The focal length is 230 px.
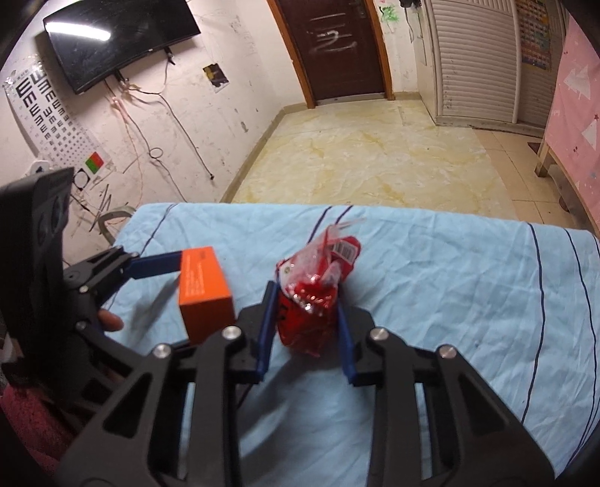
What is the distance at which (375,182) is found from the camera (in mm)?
1222

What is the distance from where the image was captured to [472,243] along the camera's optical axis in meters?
0.116

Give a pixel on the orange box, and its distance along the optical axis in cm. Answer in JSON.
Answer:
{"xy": [204, 296], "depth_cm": 9.9}

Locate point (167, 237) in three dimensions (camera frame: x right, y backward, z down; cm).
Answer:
(-14.8, -22.0, 0.1)

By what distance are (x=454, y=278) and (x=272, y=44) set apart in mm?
2384

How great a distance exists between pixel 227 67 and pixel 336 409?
1943 mm

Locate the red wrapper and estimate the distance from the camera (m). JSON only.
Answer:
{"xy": [317, 296], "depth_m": 0.099}

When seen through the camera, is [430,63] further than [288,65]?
No

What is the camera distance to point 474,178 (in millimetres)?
1023

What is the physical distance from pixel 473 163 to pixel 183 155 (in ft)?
5.589

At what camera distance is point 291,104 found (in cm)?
215.3

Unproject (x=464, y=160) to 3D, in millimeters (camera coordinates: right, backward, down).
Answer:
(995, -1125, -473)

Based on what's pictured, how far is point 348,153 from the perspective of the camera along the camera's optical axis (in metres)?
1.458

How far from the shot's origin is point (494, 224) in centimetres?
11.6

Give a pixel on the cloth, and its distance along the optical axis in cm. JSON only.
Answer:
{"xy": [450, 300], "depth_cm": 10.5}

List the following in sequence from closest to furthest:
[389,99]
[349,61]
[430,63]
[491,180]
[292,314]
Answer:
[292,314]
[491,180]
[430,63]
[349,61]
[389,99]

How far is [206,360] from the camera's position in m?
0.061

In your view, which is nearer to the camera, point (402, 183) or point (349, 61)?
point (402, 183)

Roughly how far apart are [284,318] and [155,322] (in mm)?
132

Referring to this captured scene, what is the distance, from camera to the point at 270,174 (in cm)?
157.8
